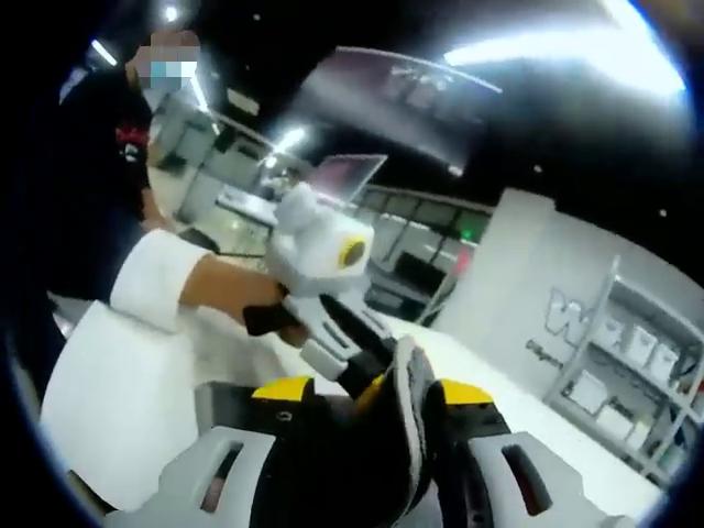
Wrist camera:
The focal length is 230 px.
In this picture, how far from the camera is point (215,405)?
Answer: Approx. 12.4 cm.
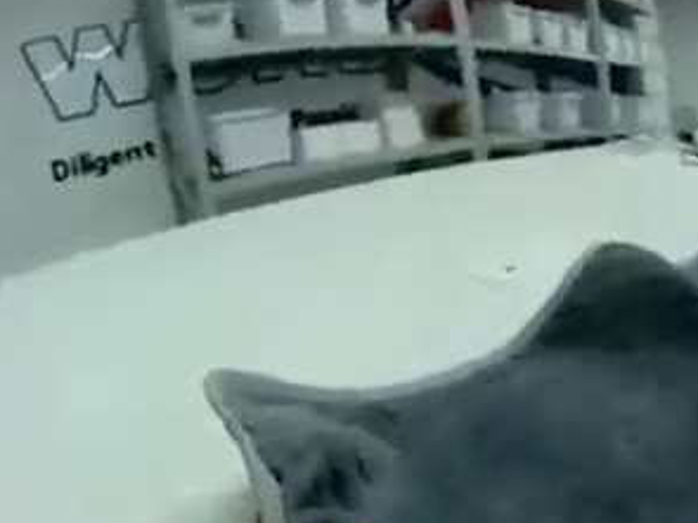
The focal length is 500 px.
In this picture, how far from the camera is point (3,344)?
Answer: Approx. 40.4 cm.
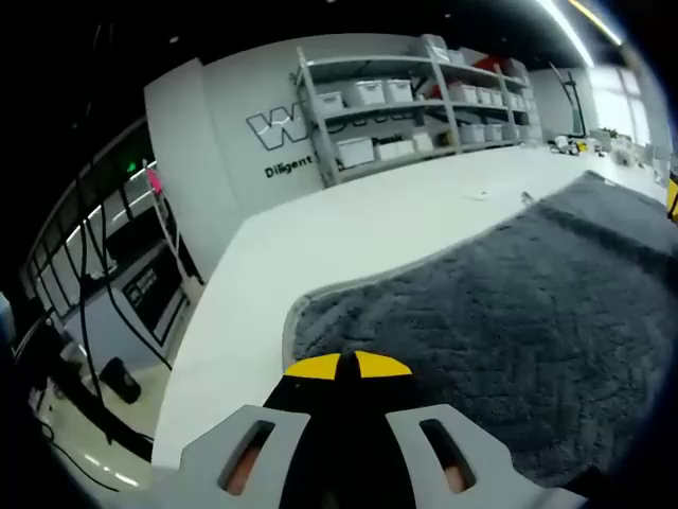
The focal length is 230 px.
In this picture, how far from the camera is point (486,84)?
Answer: Approx. 241.8 cm.
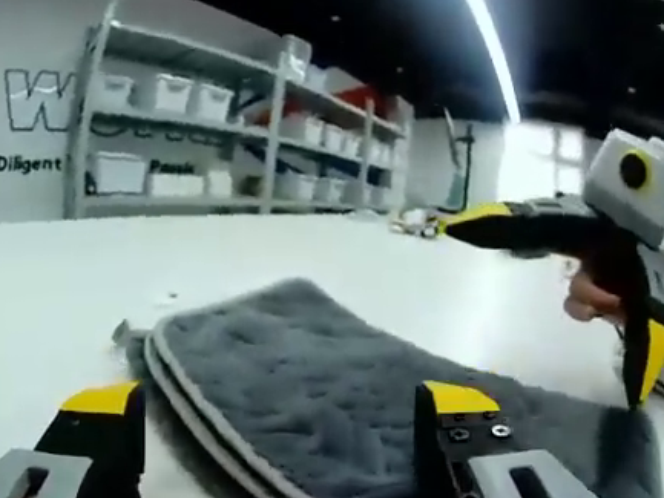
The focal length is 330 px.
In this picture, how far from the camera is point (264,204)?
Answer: Approx. 263.2 cm.
